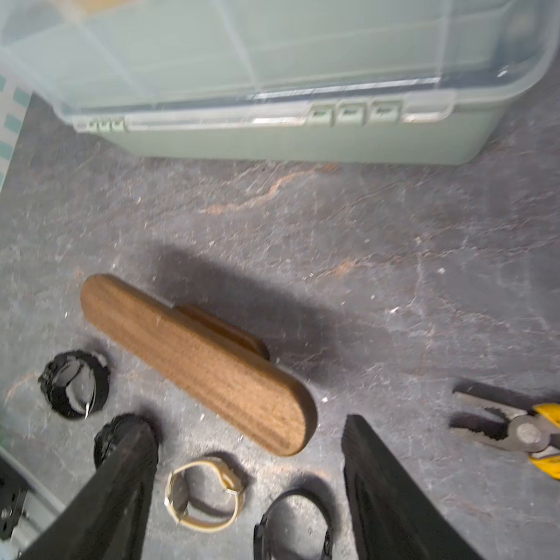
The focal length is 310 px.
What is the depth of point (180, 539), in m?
0.319
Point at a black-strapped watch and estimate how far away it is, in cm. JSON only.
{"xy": [71, 362], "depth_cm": 39.9}
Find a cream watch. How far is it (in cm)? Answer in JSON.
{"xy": [177, 486], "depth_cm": 31.3}
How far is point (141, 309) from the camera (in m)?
0.283
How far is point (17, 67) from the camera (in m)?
0.298
